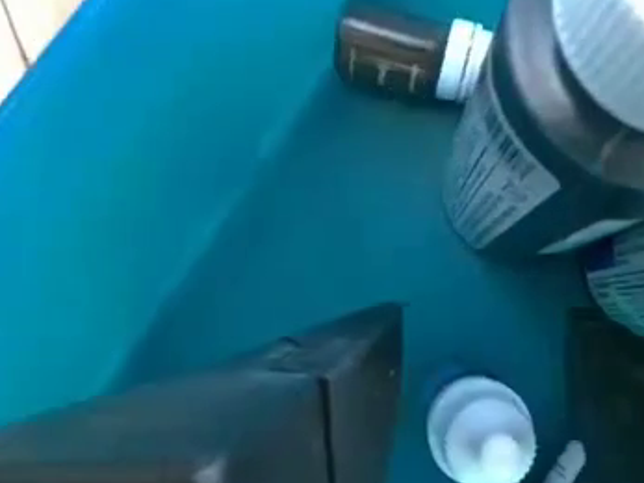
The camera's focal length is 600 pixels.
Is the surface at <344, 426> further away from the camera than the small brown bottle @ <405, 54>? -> No
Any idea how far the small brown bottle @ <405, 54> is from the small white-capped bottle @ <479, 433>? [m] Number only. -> 0.077
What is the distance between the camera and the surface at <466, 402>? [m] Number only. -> 0.099
